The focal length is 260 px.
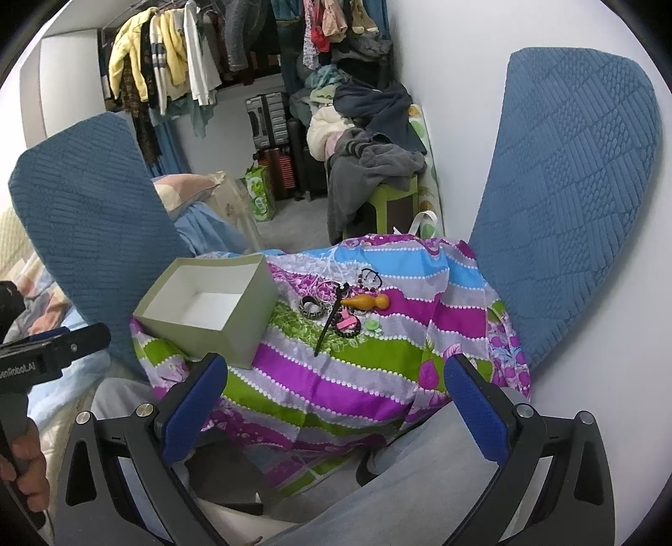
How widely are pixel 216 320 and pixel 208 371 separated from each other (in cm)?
45.3

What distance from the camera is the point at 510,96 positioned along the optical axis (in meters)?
0.300

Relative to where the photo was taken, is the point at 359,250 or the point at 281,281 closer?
the point at 281,281

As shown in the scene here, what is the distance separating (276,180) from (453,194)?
4.452ft

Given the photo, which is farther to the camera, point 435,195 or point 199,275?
point 435,195

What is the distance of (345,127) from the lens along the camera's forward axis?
3.527ft

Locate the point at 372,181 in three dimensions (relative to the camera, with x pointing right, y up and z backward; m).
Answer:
(0.128, 0.325, -0.800)

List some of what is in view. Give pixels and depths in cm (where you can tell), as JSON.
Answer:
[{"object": "green button-like disc", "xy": [370, 324], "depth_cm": 44.5}, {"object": "wide black-and-white patterned bangle", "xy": [313, 308]}, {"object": "long black hair stick", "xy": [330, 321], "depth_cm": 44.9}]

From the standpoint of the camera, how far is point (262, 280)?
455 millimetres

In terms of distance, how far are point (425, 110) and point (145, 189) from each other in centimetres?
109.7

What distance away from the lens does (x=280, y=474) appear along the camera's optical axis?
0.570 metres

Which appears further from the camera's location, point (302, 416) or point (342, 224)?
point (342, 224)

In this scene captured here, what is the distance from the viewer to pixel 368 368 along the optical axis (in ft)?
1.258

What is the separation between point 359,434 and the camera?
0.402 meters

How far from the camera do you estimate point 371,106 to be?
1000 mm

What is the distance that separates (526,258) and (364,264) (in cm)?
32.7

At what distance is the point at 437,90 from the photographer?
2.298 feet

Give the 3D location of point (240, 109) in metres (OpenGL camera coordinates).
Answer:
(-0.827, 1.525, -1.831)
